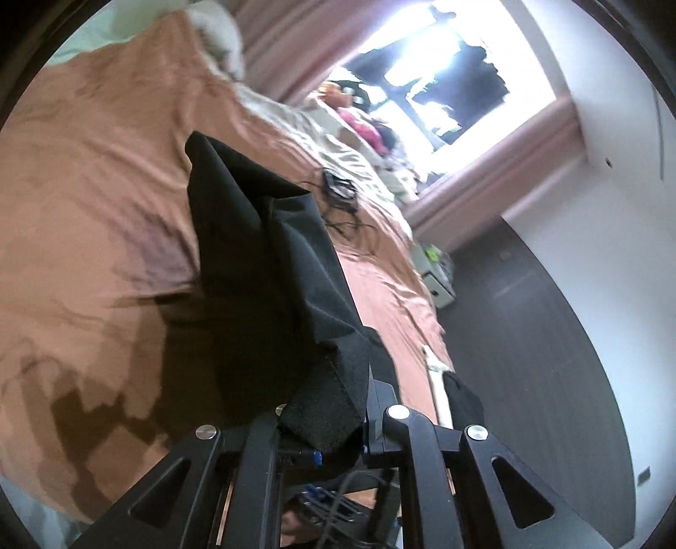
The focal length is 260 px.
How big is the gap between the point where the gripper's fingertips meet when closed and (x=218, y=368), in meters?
0.23

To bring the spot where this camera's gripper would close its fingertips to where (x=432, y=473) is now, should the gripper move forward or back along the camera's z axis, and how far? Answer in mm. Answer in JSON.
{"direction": "back", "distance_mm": 81}

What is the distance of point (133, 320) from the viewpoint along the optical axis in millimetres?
238

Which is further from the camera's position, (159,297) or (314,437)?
(159,297)

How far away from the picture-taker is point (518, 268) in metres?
1.62

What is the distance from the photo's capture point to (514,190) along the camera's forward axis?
163.2cm

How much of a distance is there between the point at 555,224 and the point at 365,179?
1.60m

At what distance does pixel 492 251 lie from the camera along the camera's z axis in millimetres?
1843

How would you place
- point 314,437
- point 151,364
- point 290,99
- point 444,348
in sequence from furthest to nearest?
point 290,99
point 444,348
point 151,364
point 314,437

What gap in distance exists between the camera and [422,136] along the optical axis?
221.8 cm

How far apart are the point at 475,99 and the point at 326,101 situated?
1.20 metres

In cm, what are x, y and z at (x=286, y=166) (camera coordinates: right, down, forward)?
(-16.5, -40.3, 74.6)

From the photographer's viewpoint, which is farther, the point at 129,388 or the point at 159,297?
the point at 159,297

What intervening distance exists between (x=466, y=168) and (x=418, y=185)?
0.50m

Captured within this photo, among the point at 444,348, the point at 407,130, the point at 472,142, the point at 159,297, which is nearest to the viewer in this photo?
the point at 159,297

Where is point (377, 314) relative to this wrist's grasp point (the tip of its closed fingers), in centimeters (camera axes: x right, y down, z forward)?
(11.0, 2.7, 59.7)

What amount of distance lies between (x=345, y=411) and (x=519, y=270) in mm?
2061

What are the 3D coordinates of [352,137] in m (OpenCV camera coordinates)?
(0.096, -1.025, 1.492)

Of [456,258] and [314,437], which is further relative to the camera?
[456,258]

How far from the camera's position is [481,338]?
1649 millimetres

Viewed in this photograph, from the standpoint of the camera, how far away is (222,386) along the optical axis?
0.28m

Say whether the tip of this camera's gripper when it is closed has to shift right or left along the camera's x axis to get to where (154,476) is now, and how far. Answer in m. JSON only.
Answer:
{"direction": "left", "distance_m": 0.049}

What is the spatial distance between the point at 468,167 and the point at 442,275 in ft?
2.74

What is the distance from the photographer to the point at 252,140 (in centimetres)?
66.0

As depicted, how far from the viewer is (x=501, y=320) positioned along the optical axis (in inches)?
62.36

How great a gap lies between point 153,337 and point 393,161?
71.86 inches

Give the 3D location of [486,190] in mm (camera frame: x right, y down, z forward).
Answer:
(1124, -779, 1632)
